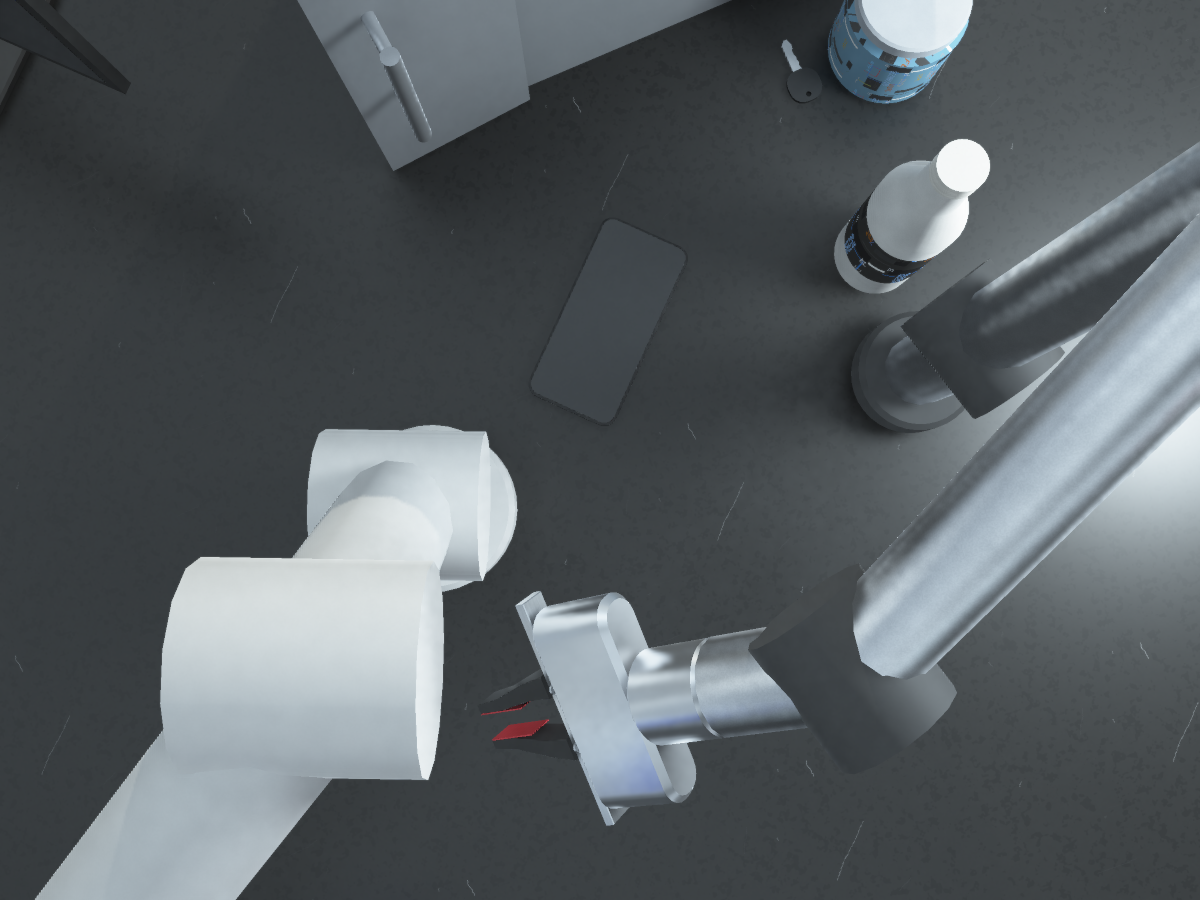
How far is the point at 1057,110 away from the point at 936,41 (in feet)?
0.510

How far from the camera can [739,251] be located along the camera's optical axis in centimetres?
95.5

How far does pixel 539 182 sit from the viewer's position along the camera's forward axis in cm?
95.8

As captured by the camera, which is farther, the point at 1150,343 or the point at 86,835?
the point at 86,835

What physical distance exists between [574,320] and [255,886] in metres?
0.468

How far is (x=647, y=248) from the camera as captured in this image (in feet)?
3.107

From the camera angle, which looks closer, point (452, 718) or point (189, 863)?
point (189, 863)

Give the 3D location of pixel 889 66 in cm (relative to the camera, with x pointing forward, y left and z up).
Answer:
(88.6, -19.9, 26.3)

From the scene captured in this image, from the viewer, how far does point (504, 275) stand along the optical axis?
0.954 m

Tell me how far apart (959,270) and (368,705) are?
626 millimetres

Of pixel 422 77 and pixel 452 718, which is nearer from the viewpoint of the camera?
pixel 422 77

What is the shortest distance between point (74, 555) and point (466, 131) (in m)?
0.422

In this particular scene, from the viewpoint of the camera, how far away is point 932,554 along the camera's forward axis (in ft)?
1.761

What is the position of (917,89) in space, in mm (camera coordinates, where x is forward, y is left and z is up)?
(942, -232, 263)

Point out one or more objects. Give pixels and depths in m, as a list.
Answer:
- key (801, 78): 0.960 m

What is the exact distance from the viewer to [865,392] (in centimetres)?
91.7

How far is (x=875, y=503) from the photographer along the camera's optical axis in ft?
3.097

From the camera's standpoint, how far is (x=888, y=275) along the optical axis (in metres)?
0.888
